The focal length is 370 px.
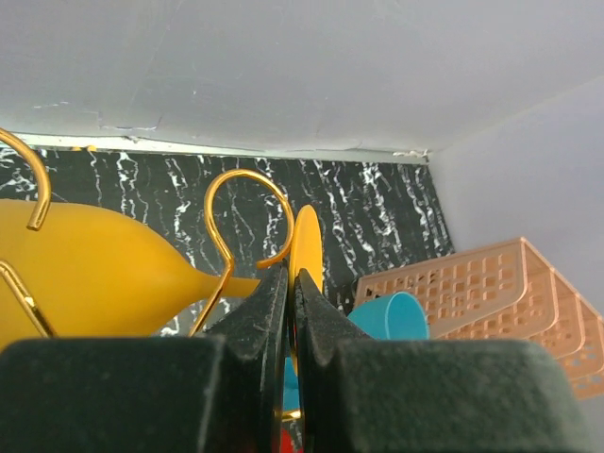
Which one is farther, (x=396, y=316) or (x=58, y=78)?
(x=396, y=316)

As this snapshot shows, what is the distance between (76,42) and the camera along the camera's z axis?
12.75 inches

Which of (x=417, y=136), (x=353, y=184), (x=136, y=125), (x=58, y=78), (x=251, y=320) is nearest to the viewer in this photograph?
(x=251, y=320)

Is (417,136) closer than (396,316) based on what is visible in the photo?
No

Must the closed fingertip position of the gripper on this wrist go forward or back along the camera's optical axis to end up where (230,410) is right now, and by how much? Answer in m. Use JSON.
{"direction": "back", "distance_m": 0.106}

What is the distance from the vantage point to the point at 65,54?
33.1cm

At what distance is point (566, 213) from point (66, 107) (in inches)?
35.45

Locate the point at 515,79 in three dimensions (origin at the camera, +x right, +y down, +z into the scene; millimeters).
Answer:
(401, -271, 664)

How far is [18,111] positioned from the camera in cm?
37.9

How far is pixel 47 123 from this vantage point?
403mm

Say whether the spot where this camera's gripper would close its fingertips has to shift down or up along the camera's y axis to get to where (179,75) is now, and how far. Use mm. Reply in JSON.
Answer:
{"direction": "up", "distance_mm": 188}

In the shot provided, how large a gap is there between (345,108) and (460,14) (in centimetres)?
20.1

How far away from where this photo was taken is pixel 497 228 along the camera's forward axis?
0.87 metres

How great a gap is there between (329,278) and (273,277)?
492 mm

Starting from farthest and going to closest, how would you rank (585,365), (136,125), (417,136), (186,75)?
(417,136) > (585,365) > (136,125) > (186,75)

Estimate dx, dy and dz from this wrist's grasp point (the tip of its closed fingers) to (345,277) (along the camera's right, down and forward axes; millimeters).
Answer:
(89, 65, 487)

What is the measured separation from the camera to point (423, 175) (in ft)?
2.96

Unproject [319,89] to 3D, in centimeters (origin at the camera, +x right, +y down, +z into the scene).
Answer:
(3.4, -19.4, 51.3)

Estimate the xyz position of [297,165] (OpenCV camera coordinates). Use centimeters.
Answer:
(0.4, -11.0, 64.3)

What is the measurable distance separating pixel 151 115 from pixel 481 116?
0.69m

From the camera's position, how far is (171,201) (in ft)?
1.57

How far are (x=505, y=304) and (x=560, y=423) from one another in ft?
1.50

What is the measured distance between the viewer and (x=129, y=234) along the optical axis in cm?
17.0

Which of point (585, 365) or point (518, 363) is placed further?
point (585, 365)

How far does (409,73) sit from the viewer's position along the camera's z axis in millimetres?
543

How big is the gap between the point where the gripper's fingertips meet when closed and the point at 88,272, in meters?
0.09

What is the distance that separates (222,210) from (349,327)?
454 mm
